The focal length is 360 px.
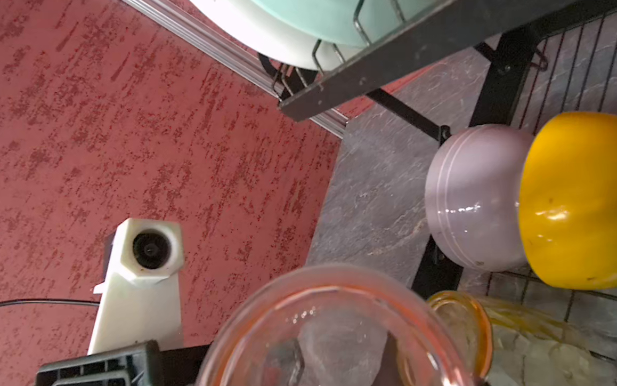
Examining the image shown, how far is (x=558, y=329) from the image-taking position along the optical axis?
222mm

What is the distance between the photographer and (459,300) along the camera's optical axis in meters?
0.218

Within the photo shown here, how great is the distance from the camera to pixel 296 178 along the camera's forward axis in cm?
80.3

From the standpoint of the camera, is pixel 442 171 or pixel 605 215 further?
pixel 442 171

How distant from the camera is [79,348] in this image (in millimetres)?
584

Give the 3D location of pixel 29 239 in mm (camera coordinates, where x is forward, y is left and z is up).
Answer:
(579, 426, -68)

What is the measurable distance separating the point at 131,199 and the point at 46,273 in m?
0.160

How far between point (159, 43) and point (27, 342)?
519mm

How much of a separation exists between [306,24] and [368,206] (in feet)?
1.487

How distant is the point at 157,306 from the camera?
20.9 centimetres

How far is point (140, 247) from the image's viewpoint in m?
0.213

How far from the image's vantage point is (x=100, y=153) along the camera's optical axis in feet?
2.108

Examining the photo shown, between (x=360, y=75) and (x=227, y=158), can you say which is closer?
(x=360, y=75)

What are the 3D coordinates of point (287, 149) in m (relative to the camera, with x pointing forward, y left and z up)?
(0.806, 0.044, 0.090)

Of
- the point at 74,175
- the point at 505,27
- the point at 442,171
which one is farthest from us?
the point at 74,175

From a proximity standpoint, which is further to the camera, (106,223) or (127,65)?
(127,65)

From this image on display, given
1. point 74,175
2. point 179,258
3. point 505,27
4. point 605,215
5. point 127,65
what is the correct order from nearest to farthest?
point 505,27 < point 605,215 < point 179,258 < point 74,175 < point 127,65

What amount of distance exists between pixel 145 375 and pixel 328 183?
732mm

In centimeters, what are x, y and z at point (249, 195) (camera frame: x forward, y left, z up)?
(74.8, 11.8, -0.6)

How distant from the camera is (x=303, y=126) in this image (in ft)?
2.734

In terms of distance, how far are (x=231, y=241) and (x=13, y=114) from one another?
39.1 cm

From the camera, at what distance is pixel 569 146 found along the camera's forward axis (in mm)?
197

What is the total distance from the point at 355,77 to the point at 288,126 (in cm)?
66.2
